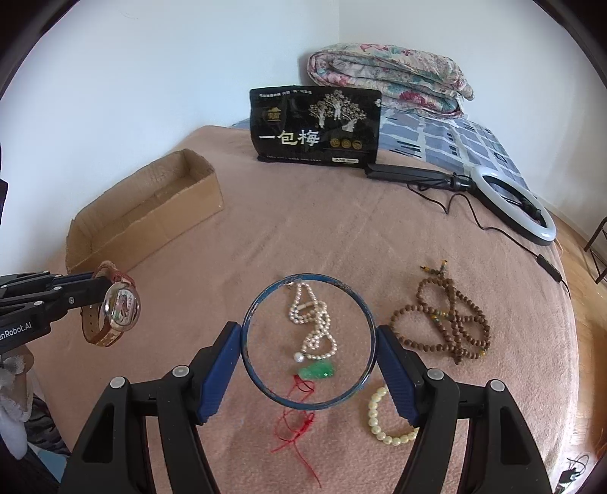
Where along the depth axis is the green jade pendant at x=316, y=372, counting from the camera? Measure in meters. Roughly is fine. About 0.18 m.
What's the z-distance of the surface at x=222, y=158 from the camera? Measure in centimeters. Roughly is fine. About 45 cm.
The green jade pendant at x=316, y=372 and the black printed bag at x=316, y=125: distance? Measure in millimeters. About 381 mm.
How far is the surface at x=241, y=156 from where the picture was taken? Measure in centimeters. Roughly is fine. About 45 cm.
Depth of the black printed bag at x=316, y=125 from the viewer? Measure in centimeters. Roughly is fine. About 36 cm.
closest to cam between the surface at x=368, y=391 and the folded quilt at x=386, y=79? The surface at x=368, y=391.
